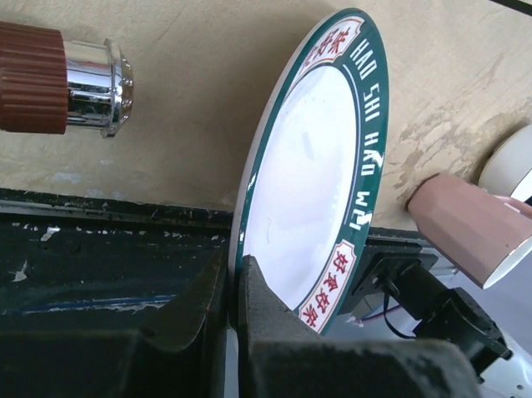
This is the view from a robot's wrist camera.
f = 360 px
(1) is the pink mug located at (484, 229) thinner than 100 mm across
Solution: Yes.
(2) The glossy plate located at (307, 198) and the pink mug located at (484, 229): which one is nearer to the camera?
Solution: The glossy plate.
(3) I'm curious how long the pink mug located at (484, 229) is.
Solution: Approximately 122 mm.
